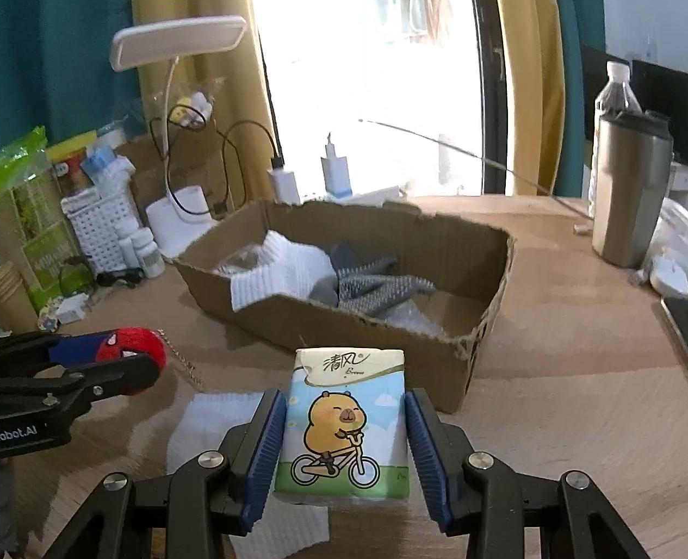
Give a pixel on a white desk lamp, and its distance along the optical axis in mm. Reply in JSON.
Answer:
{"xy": [177, 44], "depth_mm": 252}

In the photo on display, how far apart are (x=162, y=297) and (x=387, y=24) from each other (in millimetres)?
1682

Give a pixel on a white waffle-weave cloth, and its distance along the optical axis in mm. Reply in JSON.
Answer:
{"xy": [290, 272], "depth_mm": 224}

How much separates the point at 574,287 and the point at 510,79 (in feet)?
2.562

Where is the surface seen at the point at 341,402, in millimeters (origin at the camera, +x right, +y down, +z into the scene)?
(-1, 44, 115)

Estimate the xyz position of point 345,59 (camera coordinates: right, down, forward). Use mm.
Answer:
(6, -1202, 1544)

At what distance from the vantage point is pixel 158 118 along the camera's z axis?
0.358m

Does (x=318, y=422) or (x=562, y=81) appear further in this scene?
(x=562, y=81)

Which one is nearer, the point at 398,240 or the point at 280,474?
the point at 280,474

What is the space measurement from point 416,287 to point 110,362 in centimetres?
17.2

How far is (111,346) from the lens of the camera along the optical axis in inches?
6.45

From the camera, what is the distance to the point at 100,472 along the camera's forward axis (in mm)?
166

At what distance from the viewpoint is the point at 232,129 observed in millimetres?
551

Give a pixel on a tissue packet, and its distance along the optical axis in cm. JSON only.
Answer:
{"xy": [346, 421], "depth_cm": 10.9}

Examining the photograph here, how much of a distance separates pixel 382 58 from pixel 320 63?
1.194 feet

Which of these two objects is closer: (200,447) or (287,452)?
(287,452)

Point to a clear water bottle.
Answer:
(616, 95)

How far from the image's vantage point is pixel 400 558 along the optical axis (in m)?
0.119

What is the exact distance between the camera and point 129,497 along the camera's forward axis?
5.6 cm

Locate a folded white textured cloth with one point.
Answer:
(219, 430)

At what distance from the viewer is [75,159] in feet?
1.093

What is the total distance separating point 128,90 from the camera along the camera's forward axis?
1.644 feet

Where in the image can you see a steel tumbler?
[627, 191]
